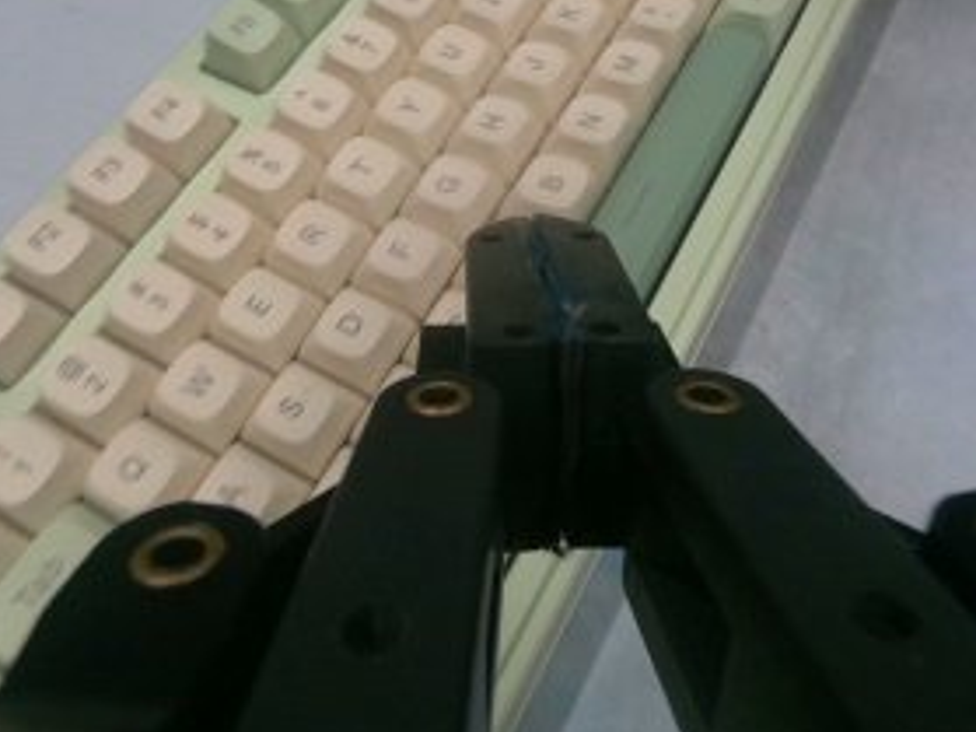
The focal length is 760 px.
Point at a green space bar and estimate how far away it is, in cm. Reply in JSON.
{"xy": [673, 166], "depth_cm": 15.9}
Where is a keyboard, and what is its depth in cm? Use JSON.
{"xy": [460, 68], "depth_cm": 17.4}
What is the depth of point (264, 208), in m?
0.16
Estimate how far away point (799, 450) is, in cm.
7.0
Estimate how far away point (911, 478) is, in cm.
15.3
